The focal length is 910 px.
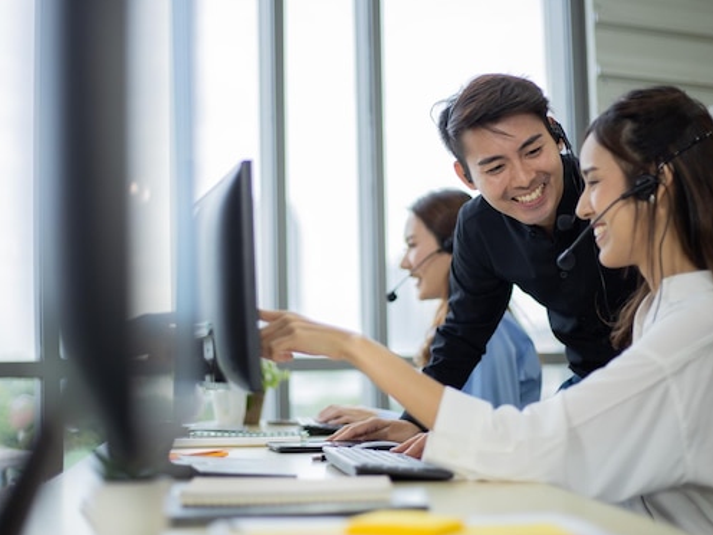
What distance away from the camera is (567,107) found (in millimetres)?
3980

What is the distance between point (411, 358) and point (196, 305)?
7.78 feet

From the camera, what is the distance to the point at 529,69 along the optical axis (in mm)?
4046

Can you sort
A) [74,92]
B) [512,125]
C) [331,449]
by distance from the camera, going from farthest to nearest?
1. [512,125]
2. [331,449]
3. [74,92]

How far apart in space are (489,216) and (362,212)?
148cm

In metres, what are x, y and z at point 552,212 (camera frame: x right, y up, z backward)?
(0.44, 0.12, -2.02)

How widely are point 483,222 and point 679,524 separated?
1099 millimetres

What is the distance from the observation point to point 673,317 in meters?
1.18

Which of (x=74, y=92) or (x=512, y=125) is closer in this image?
(x=74, y=92)

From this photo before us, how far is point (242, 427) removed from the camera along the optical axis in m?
2.23

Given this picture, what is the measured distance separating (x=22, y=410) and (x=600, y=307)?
5.93 ft

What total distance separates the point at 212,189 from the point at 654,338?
66 cm

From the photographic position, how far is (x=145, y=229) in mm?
525

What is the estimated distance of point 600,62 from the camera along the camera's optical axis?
3.85 m

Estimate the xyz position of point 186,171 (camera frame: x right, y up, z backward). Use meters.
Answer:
(-0.11, 0.06, -0.60)

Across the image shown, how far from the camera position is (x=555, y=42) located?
406 cm

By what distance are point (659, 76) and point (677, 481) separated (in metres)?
3.09

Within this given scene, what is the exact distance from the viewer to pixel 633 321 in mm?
1563

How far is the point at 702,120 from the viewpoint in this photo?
1.38 metres

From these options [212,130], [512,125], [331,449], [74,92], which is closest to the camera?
[74,92]

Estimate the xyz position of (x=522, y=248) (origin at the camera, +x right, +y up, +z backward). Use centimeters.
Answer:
(38, 4, -208)

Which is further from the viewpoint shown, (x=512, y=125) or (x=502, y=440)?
(x=512, y=125)
